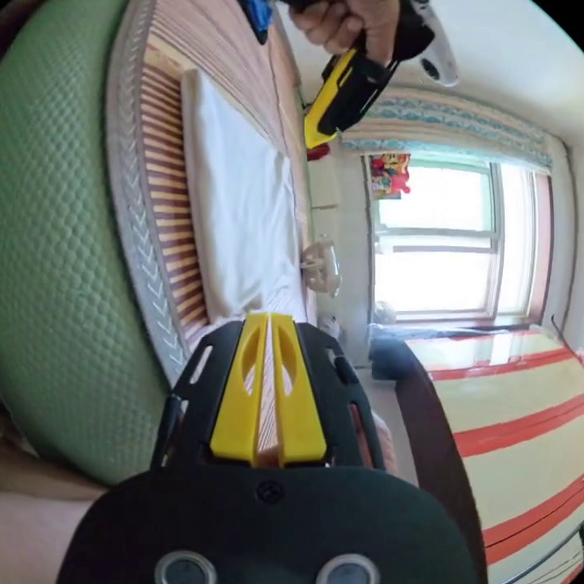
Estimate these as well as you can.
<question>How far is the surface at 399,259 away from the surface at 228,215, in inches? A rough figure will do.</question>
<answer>83 in</answer>
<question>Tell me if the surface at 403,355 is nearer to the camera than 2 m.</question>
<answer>yep</answer>
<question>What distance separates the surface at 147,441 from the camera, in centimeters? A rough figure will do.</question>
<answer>Roughly 11 cm from the viewpoint.</answer>
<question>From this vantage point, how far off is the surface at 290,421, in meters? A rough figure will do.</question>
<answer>It's roughly 0.06 m from the lens.</answer>
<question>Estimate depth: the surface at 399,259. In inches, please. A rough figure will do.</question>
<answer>Roughly 80 in.</answer>
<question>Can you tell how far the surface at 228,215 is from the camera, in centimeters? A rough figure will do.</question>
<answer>The depth is 21 cm.</answer>
